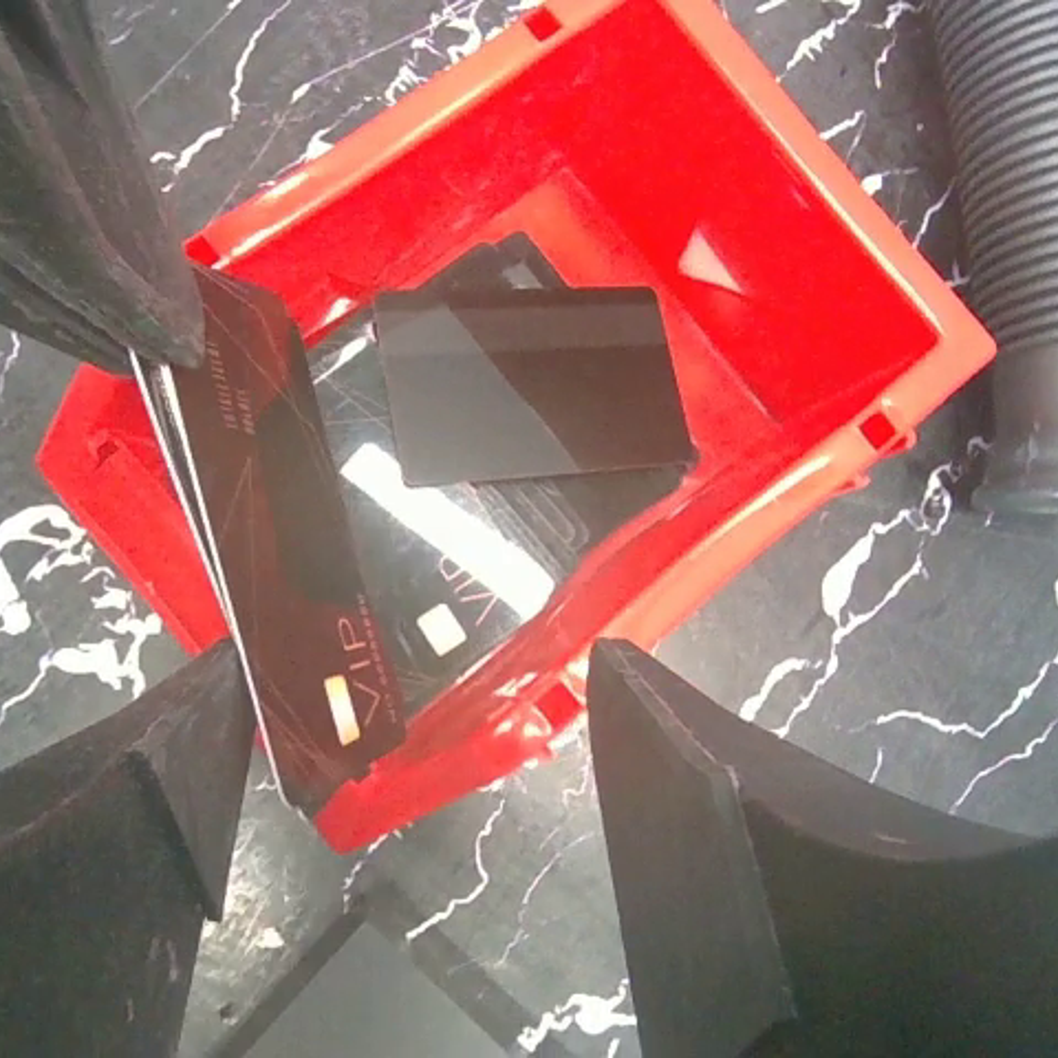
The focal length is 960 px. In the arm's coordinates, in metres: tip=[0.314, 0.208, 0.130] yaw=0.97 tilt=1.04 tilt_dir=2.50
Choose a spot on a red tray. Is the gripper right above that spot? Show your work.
Red tray: pixel (609, 137)
Where the gripper would land: (404, 671)
Gap right in the picture: about 0.056 m
Gap up in the picture: about 0.141 m
Picture right, in the arm's axes = (cos(yaw), sin(yaw)) = (cos(0.97), sin(0.97)) = (0.565, 0.825)
Picture up, in the arm's axes = (-sin(yaw), cos(yaw)) = (-0.825, 0.565)
Move = gap right * picture right + gap up * picture up = 0.056 * (0.565, 0.825) + 0.141 * (-0.825, 0.565) = (-0.085, 0.126) m
Target = tip + move = (0.314, 0.208) + (-0.085, 0.126) = (0.229, 0.334) m
Length of the move = sqrt((-0.085)^2 + 0.126^2) = 0.152 m
Lined up (within 0.02 m)? 0.152 >= 0.02, so no
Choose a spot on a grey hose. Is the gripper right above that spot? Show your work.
Grey hose: pixel (1039, 60)
Where the gripper would land: (404, 671)
Gap right in the picture: about 0.176 m
Gap up in the picture: about 0.164 m
Picture right, in the arm's axes = (cos(yaw), sin(yaw)) = (cos(0.97), sin(0.97)) = (0.565, 0.825)
Picture up, in the arm's axes = (-sin(yaw), cos(yaw)) = (-0.825, 0.565)
Move = gap right * picture right + gap up * picture up = 0.176 * (0.565, 0.825) + 0.164 * (-0.825, 0.565) = (-0.036, 0.238) m
Target = tip + move = (0.314, 0.208) + (-0.036, 0.238) = (0.278, 0.446) m
Length of the move = sqrt((-0.036)^2 + 0.238^2) = 0.241 m
Lined up (within 0.02 m)? 0.241 >= 0.02, so no
